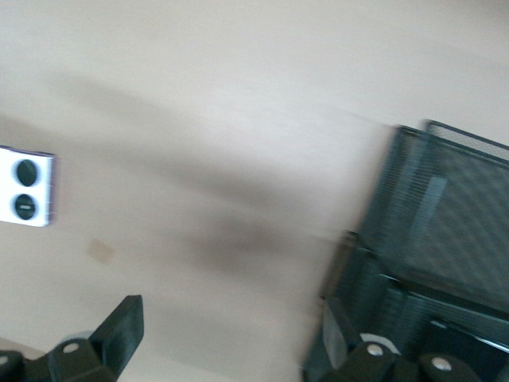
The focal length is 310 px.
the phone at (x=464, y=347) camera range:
239 millimetres
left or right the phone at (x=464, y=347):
right
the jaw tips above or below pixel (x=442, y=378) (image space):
above
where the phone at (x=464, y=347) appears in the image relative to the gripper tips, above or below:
below
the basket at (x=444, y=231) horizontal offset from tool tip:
right: 238 millimetres
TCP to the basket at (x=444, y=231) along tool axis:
200 millimetres
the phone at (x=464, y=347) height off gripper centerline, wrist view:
down: 70 millimetres
